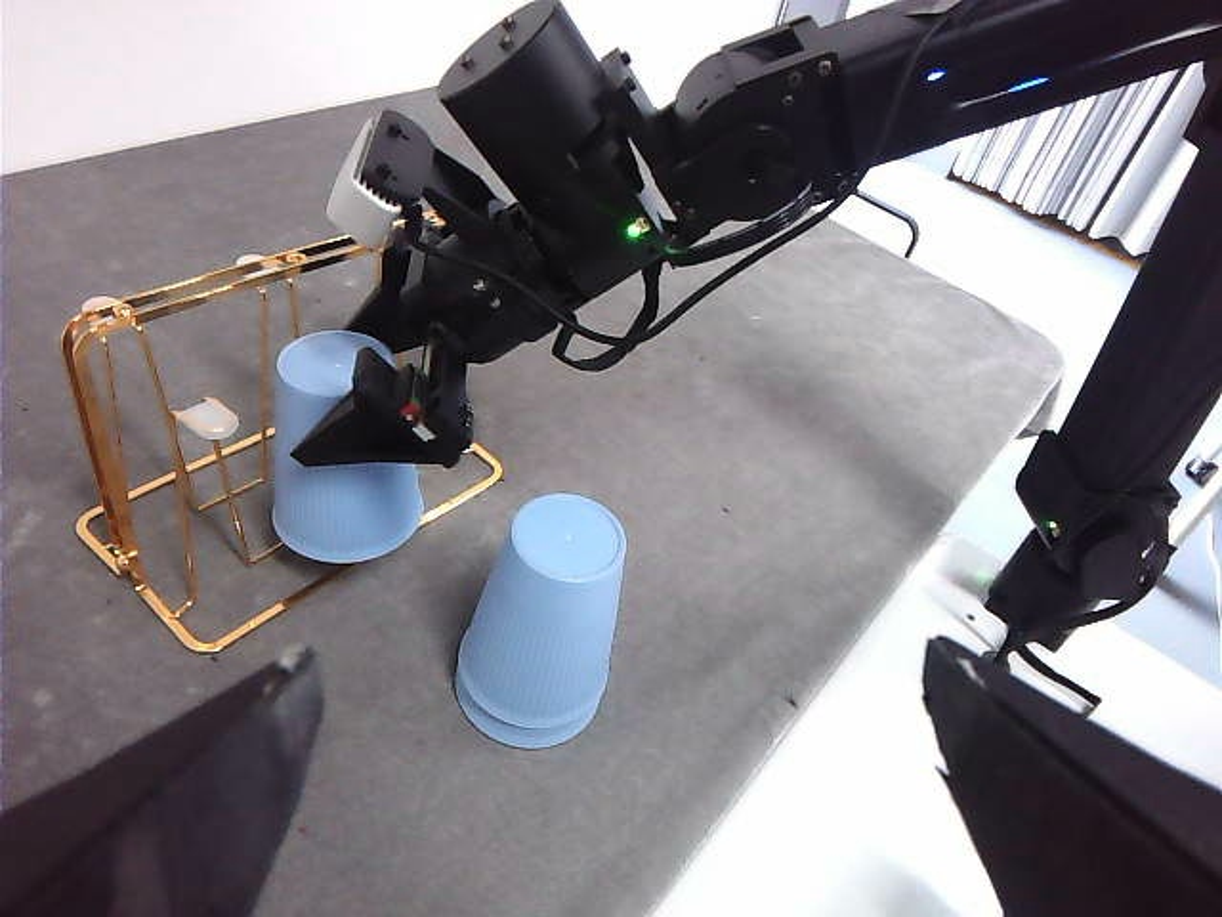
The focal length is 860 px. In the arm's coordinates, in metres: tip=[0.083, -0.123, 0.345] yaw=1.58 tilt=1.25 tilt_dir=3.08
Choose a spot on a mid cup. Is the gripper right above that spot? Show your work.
Mid cup: at (344, 488)
Spot straight below the gripper: below the picture
Offset right in the picture ≈ -0.110 m
Offset up in the picture ≈ 0.270 m
Picture right, in the arm's axes = (cos(yaw), sin(yaw)) = (cos(1.58), sin(1.58)) = (-0.009, 1.000)
Picture up, in the arm's axes = (-sin(yaw), cos(yaw)) = (-1.000, -0.009)
Move = offset right · picture right + offset up · picture up = -0.110 · (-0.009, 1.000) + 0.270 · (-1.000, -0.009) = (-0.269, -0.112) m
Target = tip + move = (0.083, -0.123) + (-0.269, -0.112) = (-0.186, -0.235) m
Distance to move = √((-0.269)² + (-0.112)²) = 0.291 m
Lined up (within 0.02 m)? 0.291 ≥ 0.02, so no
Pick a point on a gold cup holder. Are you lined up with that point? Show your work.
Gold cup holder: at (115, 459)
Spot straight below the gripper: below the picture
Offset right in the picture ≈ -0.218 m
Offset up in the picture ≈ 0.260 m
Picture right, in the arm's axes = (cos(yaw), sin(yaw)) = (cos(1.58), sin(1.58)) = (-0.009, 1.000)
Picture up, in the arm's axes = (-sin(yaw), cos(yaw)) = (-1.000, -0.009)
Move = offset right · picture right + offset up · picture up = -0.218 · (-0.009, 1.000) + 0.260 · (-1.000, -0.009) = (-0.258, -0.220) m
Target = tip + move = (0.083, -0.123) + (-0.258, -0.220) = (-0.175, -0.343) m
Distance to move = √((-0.258)² + (-0.220)²) = 0.339 m
Lined up (within 0.02 m)? 0.339 ≥ 0.02, so no
